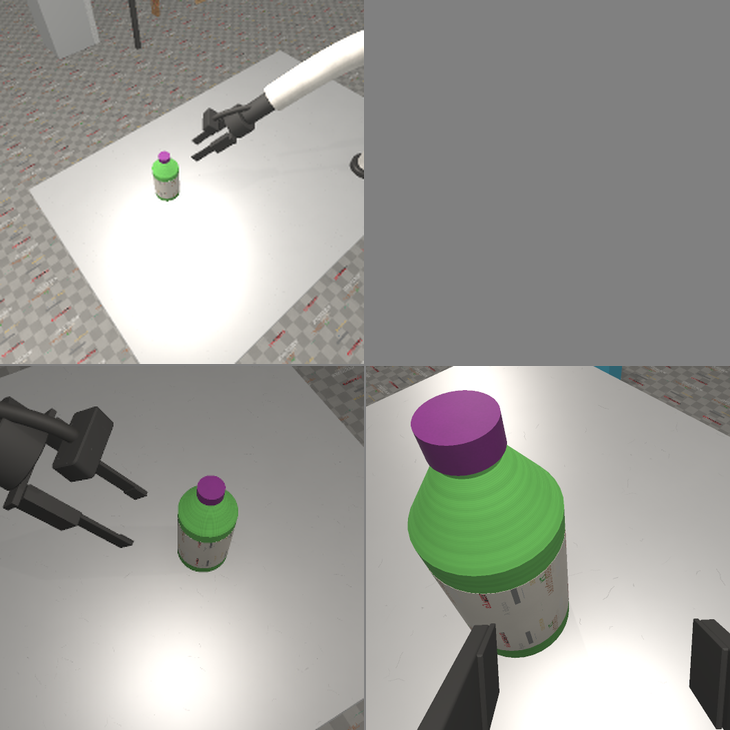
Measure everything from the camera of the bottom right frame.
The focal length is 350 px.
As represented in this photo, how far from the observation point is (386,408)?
39.4cm

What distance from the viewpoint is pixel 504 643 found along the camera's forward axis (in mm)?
205

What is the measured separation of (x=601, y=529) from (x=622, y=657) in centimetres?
10.3

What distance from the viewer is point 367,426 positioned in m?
0.377

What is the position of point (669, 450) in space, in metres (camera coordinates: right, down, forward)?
(0.116, -0.093, 0.328)

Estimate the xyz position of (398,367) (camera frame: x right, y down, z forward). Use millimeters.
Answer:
(-923, -1121, 2203)

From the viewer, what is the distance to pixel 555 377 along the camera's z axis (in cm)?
40.8

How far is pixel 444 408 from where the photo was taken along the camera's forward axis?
12.2 cm

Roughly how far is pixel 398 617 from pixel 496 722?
10.1 centimetres

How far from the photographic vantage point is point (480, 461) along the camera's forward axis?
0.119 metres

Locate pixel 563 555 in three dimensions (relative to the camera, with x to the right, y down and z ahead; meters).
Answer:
(0.008, 0.003, 0.173)

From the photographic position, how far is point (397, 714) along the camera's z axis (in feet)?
0.708

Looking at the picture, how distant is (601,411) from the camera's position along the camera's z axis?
367 millimetres

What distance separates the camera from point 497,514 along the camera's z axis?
13.1 centimetres

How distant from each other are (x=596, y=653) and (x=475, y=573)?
0.121m

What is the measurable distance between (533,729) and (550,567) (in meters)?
0.108
